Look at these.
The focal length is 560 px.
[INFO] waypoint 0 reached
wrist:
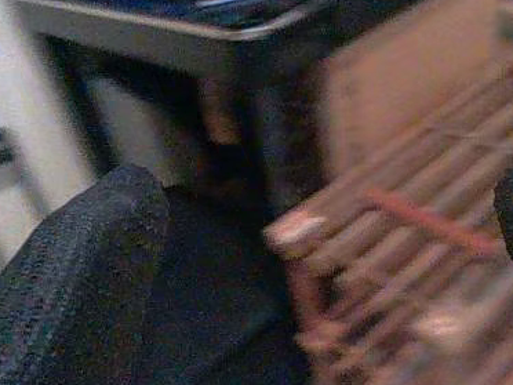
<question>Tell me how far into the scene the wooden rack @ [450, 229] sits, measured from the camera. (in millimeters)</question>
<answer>552 mm from the camera.</answer>
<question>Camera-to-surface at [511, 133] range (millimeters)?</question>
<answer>Roughly 693 mm from the viewpoint.</answer>
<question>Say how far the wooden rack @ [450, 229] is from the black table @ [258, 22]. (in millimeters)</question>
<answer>Best guess: 279 mm.</answer>
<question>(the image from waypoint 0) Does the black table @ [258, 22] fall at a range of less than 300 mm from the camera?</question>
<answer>Nope</answer>
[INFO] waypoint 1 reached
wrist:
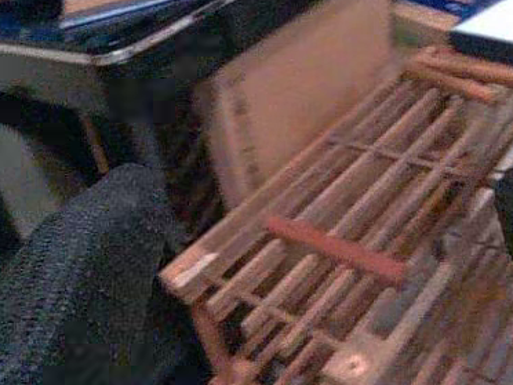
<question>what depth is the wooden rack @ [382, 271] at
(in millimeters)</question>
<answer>The wooden rack @ [382, 271] sits about 504 mm away.</answer>
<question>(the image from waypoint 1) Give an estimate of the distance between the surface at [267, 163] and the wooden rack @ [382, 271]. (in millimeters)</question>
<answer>Straight line: 258 mm.</answer>
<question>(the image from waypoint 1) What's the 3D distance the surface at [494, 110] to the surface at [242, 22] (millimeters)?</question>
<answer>Estimated: 346 mm.</answer>
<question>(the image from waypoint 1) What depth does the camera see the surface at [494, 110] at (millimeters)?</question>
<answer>Somewhere near 692 mm.</answer>
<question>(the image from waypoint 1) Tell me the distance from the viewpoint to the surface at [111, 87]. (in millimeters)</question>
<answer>Looks like 497 mm.</answer>
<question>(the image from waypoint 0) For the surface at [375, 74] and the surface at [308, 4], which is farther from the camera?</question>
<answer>The surface at [375, 74] is further.</answer>
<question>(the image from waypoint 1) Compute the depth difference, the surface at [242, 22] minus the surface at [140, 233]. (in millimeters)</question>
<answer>It's 488 mm farther away.</answer>
